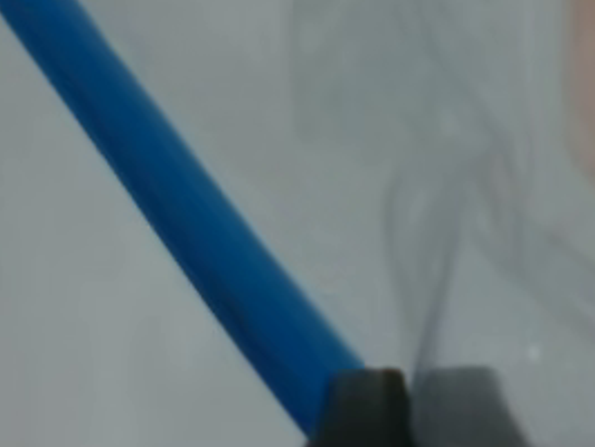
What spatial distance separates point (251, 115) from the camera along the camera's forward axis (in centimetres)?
30.0

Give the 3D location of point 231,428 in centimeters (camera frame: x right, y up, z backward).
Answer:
(-1.5, -4.5, -31.0)

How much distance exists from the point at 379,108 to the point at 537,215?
43 millimetres

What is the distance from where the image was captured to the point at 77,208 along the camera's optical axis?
0.339 meters

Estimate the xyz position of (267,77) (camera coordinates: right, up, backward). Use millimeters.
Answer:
(-7, 32, -298)

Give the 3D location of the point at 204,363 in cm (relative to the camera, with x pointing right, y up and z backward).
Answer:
(-2.1, -3.2, -31.6)

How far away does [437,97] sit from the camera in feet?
0.912

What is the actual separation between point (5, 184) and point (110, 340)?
53mm

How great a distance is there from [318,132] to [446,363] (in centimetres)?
5.7

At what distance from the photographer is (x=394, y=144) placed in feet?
0.929

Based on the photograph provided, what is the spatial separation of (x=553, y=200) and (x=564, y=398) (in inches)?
1.49

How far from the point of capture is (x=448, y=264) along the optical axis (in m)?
0.275

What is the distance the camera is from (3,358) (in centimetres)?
35.2

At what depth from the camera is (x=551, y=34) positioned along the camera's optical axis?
264mm

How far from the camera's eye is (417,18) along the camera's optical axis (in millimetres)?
280

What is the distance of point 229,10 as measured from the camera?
30.4 centimetres

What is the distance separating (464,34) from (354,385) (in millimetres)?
171

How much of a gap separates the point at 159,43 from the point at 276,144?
3.8 centimetres
